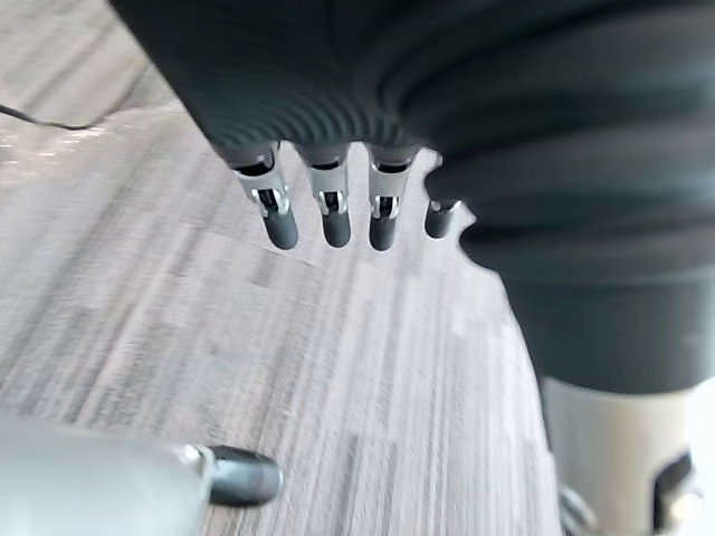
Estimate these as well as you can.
<question>Guess how far pixel 402,72 is from the lens.
(A) 0.030 m
(B) 0.097 m
(C) 0.054 m</question>
<answer>(C) 0.054 m</answer>
<question>Where along the depth axis is pixel 227,506, counting from the camera?
(A) 0.410 m
(B) 0.202 m</question>
<answer>(A) 0.410 m</answer>
<question>How far away does pixel 298,131 sit from the point where this was shot?
(A) 0.079 m
(B) 0.351 m
(C) 0.166 m</question>
<answer>(A) 0.079 m</answer>
<question>Depth of pixel 581,411 from the viewer?
(A) 0.104 m
(B) 0.061 m
(C) 0.300 m
(D) 0.177 m</question>
<answer>(B) 0.061 m</answer>
<question>am i right that pixel 359,258 is further from camera than pixel 72,474
(A) Yes
(B) No</question>
<answer>(A) Yes</answer>
<question>distance camera pixel 664,94
(A) 0.043 m
(B) 0.080 m</question>
<answer>(A) 0.043 m</answer>
